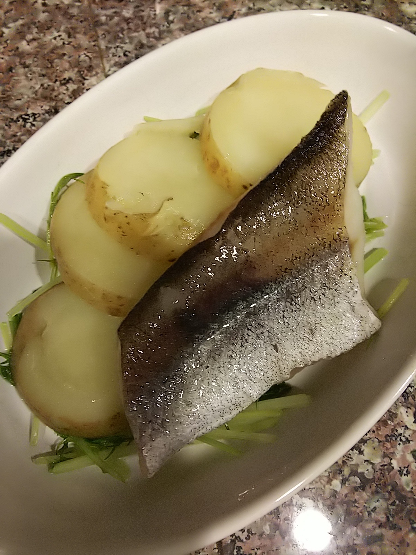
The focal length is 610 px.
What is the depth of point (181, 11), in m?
0.293
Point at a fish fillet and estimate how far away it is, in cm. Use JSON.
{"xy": [249, 302], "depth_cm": 19.9}
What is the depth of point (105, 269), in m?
0.216
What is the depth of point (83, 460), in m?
0.222
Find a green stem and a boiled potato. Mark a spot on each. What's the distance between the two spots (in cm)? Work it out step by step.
Green stem: at (104, 464), depth ≈ 22.0 cm
Boiled potato: at (267, 126), depth ≈ 22.7 cm
Difference in the image plane ≈ 13.8 cm
Depth difference = 22.7 - 22.0 = 0.7 cm
Total distance = √(difference in the image plane² + depth difference²) = √(13.8² + 0.7²) = 13.8 cm
